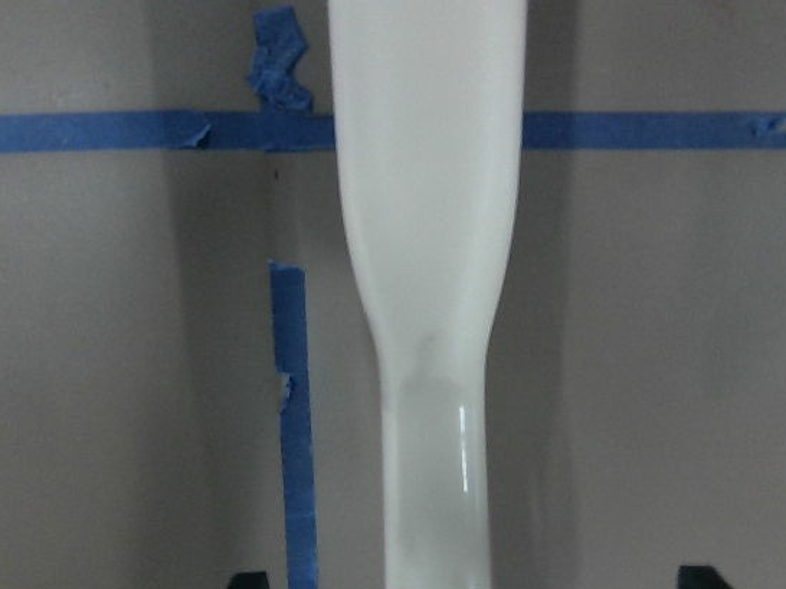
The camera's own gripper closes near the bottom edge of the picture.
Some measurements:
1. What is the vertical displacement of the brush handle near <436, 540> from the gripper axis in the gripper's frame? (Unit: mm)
14 up
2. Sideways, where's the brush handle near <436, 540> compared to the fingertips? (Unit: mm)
8 to the left
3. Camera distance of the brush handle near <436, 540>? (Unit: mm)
153
